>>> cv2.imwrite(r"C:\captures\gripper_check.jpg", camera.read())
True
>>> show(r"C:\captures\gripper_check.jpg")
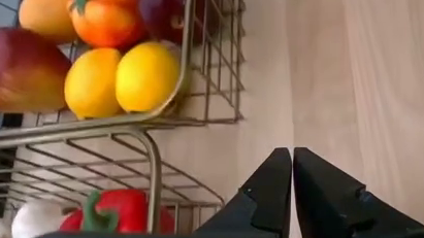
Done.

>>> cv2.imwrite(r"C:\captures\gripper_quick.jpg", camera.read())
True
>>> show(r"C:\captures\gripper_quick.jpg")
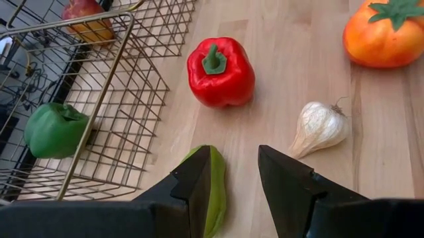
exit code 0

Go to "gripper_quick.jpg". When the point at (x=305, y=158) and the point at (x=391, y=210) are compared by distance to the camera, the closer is the point at (x=391, y=210).
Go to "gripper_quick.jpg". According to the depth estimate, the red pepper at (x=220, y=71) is 23.2cm from the camera.
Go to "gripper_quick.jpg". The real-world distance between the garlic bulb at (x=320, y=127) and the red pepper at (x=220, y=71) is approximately 11.4cm.
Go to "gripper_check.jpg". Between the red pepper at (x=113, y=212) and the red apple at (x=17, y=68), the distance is 15.9cm.
